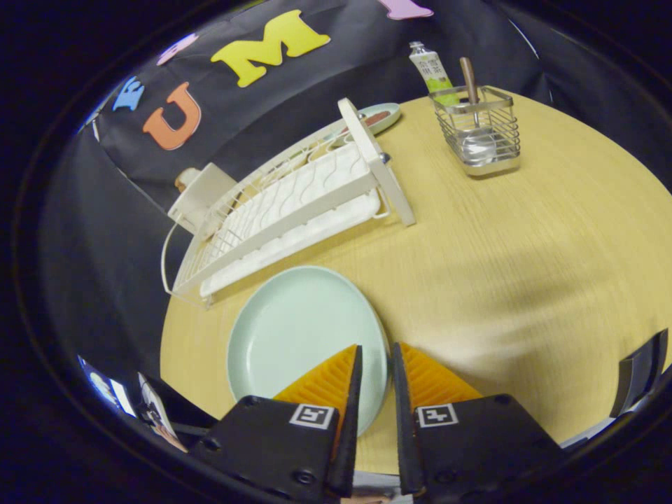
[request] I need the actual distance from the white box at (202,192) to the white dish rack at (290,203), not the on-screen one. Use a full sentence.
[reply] The Euclidean distance from the white box at (202,192) to the white dish rack at (290,203) measures 330 mm.
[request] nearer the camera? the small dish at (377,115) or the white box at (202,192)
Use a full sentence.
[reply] Looking at the small dish at (377,115) and the white box at (202,192), the camera sits closer to the small dish.
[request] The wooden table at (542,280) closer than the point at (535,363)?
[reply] no
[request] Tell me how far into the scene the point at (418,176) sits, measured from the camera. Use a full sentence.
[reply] Looking through the camera, the point at (418,176) is about 253 mm away.
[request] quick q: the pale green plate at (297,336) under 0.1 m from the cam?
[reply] no
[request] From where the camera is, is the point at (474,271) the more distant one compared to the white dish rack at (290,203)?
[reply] no
